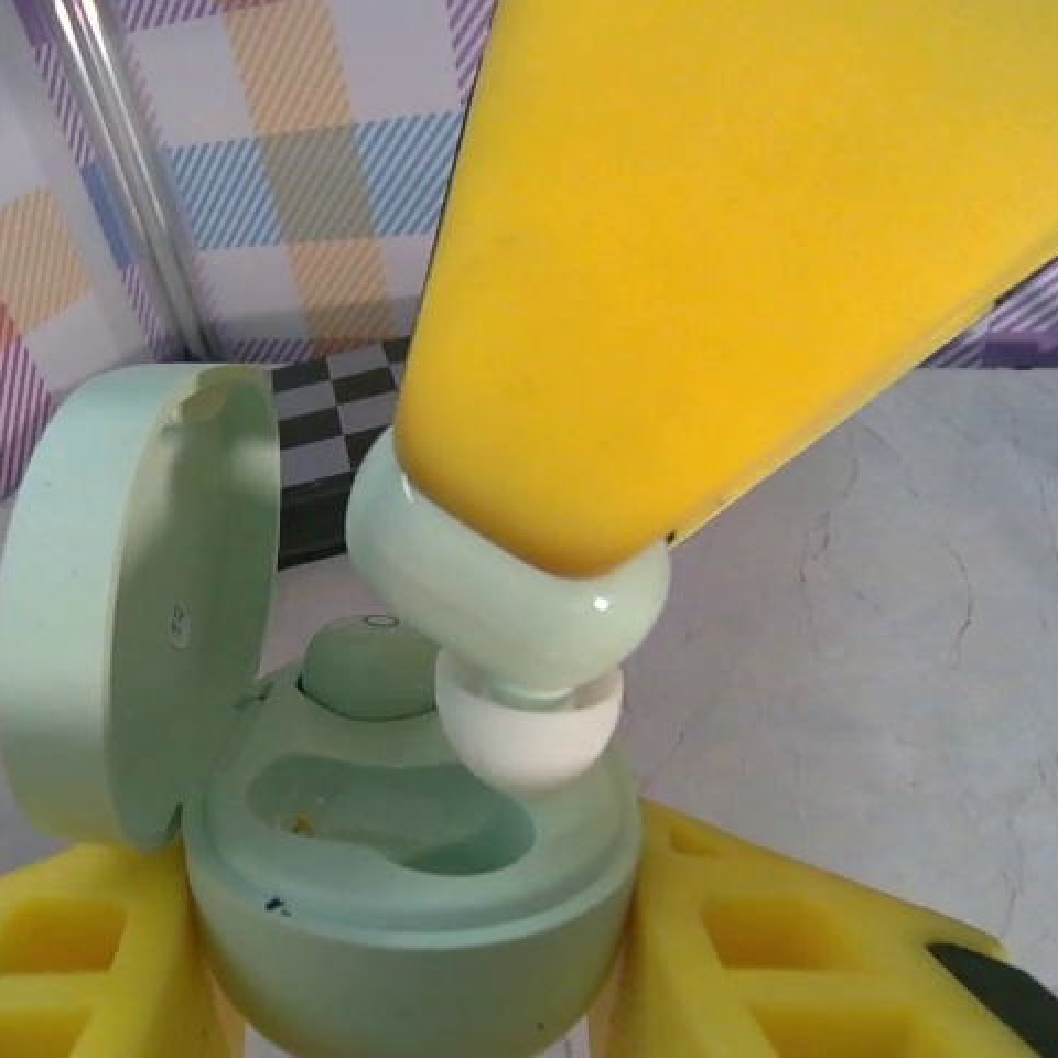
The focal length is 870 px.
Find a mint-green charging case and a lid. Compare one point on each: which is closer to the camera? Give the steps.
Mint-green charging case: at (393, 909), depth ≈ 5.9 cm
Lid: at (192, 556), depth ≈ 8.9 cm
Depths: 5.9 < 8.9
Answer: mint-green charging case
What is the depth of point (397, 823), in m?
0.07
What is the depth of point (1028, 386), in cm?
49.4
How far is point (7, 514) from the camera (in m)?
0.60
